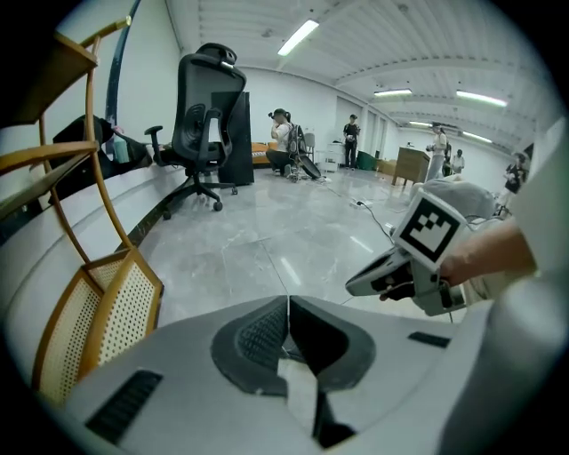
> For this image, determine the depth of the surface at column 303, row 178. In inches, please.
It's 78.0 in away.
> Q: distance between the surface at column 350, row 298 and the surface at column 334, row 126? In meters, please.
Around 5.141 m, point to point.
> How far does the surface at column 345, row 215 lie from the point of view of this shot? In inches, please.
Roughly 34.4 in from the viewpoint.
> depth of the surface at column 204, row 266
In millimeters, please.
Roughly 462 mm.
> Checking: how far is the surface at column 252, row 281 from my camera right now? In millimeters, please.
Estimated at 419 mm.
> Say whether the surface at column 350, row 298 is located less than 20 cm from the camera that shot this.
no
